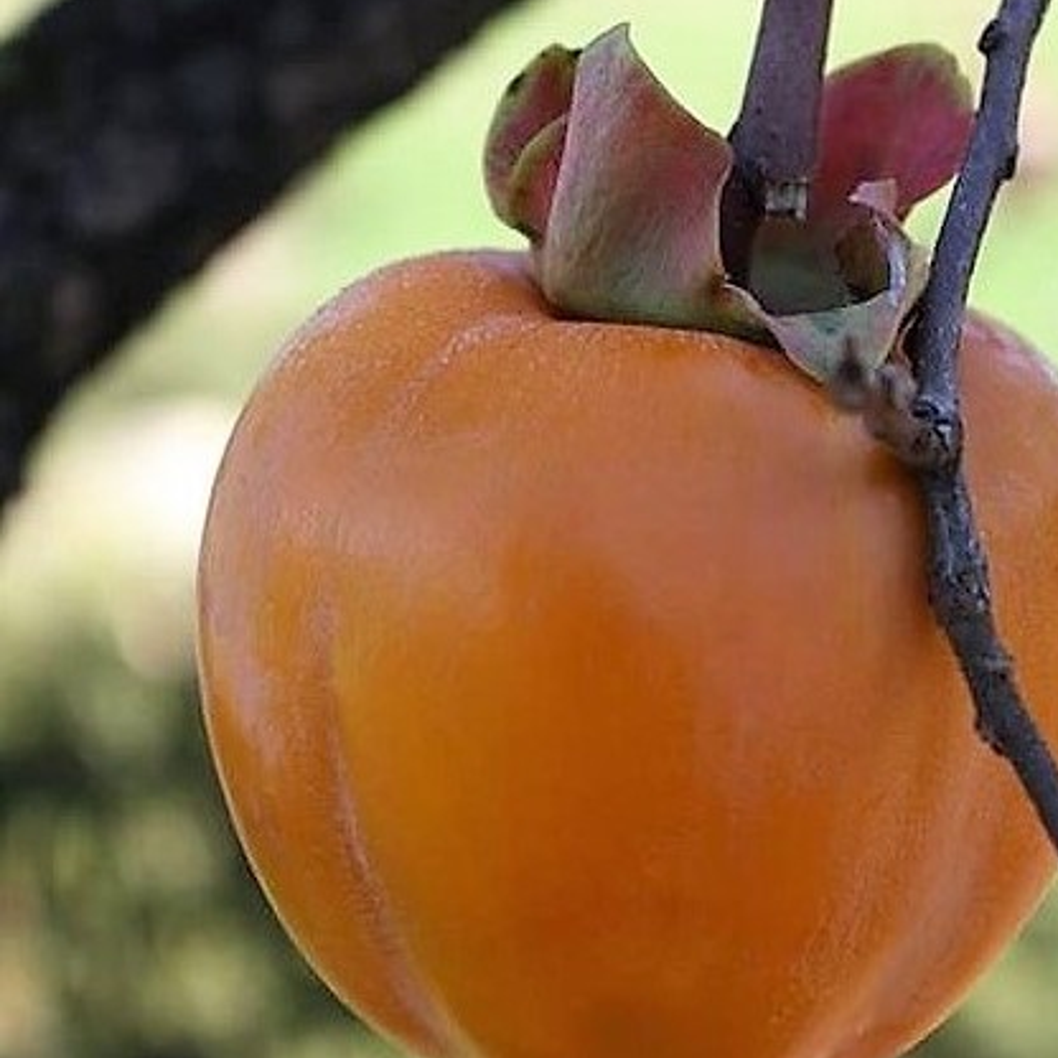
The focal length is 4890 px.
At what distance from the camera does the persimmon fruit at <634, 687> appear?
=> About 37.2cm
